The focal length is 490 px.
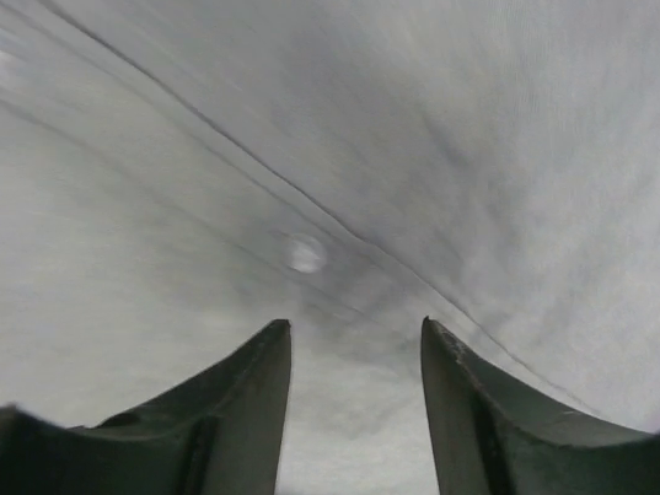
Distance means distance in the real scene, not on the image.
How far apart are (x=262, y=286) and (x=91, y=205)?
52mm

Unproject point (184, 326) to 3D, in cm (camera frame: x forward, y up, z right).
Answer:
(15.5, -2.5, -4.6)

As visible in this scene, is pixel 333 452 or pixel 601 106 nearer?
pixel 601 106

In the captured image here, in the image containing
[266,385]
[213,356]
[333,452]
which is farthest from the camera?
[333,452]

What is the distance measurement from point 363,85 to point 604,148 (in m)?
0.08

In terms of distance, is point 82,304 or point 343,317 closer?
point 82,304

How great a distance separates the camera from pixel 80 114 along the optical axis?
11.5 centimetres

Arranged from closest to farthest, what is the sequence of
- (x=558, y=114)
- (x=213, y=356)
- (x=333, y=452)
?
(x=558, y=114)
(x=213, y=356)
(x=333, y=452)

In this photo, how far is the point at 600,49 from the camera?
0.13m

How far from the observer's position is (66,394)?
0.534ft

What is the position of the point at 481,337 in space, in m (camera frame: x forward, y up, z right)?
(0.185, -0.035, 0.060)

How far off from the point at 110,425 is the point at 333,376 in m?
0.12

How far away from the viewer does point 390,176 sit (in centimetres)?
13.7

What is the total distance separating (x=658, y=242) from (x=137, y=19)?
183mm

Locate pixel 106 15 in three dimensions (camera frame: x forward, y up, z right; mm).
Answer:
(105, 48, -46)

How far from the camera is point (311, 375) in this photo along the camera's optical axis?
0.18 metres

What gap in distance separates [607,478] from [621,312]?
17.9cm

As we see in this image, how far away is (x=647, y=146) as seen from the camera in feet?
0.48

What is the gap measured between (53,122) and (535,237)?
0.468ft

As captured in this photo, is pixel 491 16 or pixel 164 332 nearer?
pixel 491 16

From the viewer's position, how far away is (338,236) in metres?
0.15

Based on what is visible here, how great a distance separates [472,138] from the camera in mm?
135

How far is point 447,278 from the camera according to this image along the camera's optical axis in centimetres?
16.4
